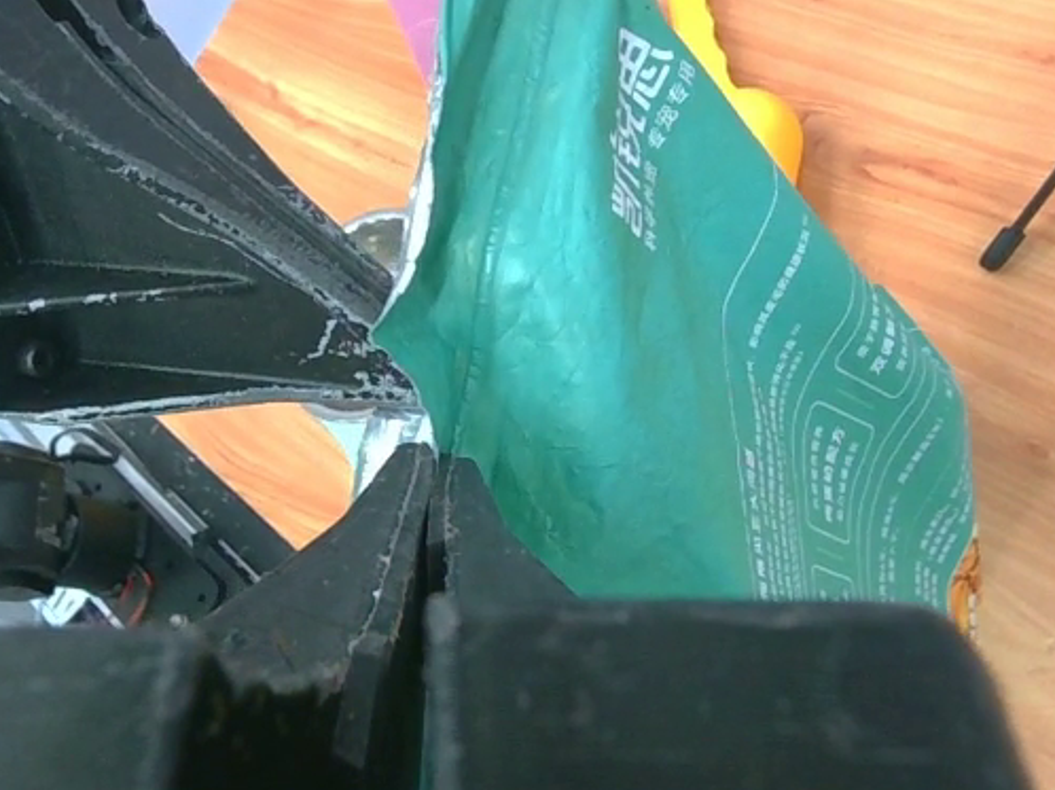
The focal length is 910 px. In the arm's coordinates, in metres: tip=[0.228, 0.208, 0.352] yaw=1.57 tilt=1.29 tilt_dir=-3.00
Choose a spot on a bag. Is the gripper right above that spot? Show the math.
Bag: at (689, 390)
Where the gripper would land: (786, 629)
Offset right in the picture ≈ 0.035 m (measured parallel to the ground, though from here the point appears left of the landing spot)
Offset up in the picture ≈ 0.019 m
Picture right, in the arm's axes = (cos(yaw), sin(yaw)) = (cos(1.57), sin(1.57)) = (0.001, 1.000)
Picture up, in the arm's axes = (-sin(yaw), cos(yaw)) = (-1.000, 0.001)
Move = offset right · picture right + offset up · picture up = 0.035 · (0.001, 1.000) + 0.019 · (-1.000, 0.001) = (-0.019, 0.035) m
New position = tip + move = (0.228, 0.208) + (-0.019, 0.035) = (0.209, 0.243) m
Distance to move = √((-0.019)² + 0.035²) = 0.040 m
Lined up (within 0.02 m)? 0.040 ≥ 0.02, so no
